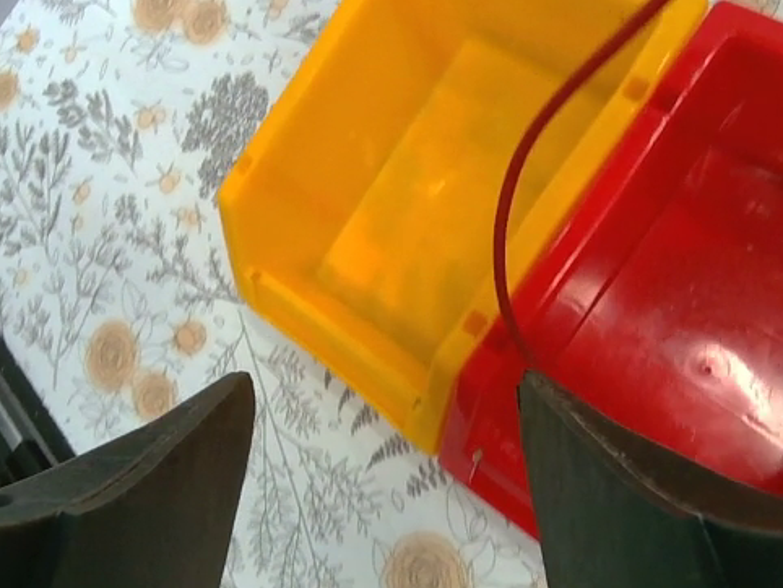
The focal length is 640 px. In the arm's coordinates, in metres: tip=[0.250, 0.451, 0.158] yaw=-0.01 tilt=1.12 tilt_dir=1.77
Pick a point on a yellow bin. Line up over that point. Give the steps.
Yellow bin: at (359, 197)
Going straight down, the gripper lands at: (464, 402)
Error right in the image ≈ -0.068 m
Error up in the image ≈ 0.102 m
Image right, in the arm's axes = (cos(yaw), sin(yaw)) = (cos(-0.01), sin(-0.01)) = (1.000, -0.010)
Image up, in the arm's axes = (-sin(yaw), cos(yaw)) = (0.010, 1.000)
Move = error right · image right + error up · image up = -0.068 · (1.000, -0.010) + 0.102 · (0.010, 1.000) = (-0.067, 0.103) m
New position = tip + move = (0.250, 0.451) + (-0.067, 0.103) = (0.183, 0.554) m
Length of the move = √((-0.067)² + 0.103²) = 0.123 m
Lined up already (within 0.02 m)? 0.123 ≥ 0.02, so no
